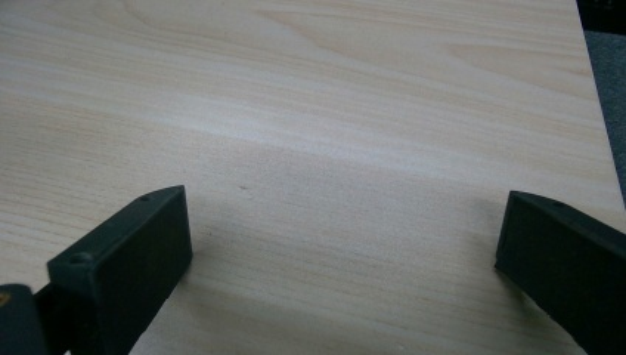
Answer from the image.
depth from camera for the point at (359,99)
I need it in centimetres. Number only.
9.8

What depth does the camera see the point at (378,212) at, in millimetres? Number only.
82

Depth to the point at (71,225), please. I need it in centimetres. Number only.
7.8

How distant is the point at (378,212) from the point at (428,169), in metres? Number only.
0.020

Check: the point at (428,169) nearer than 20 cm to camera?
Yes

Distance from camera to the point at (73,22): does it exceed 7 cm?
Yes

